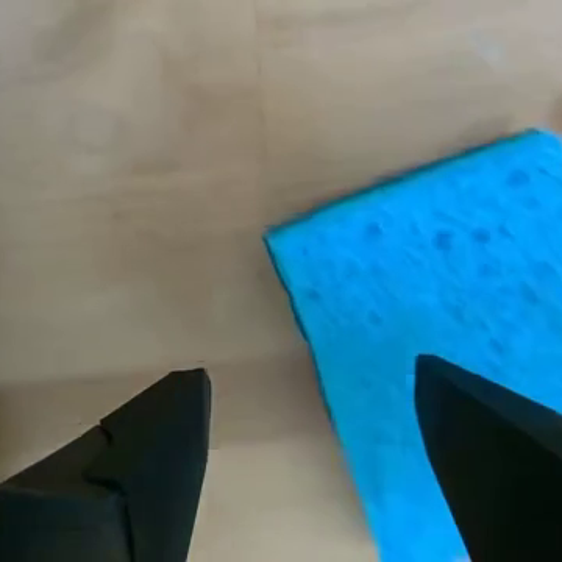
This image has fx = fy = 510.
| the blue sponge at (444, 314) sideways distance from gripper (cm; positive means right) | 3.2 |
| fingertip plane to the blue sponge at (444, 314) (cm) | 1.0 |
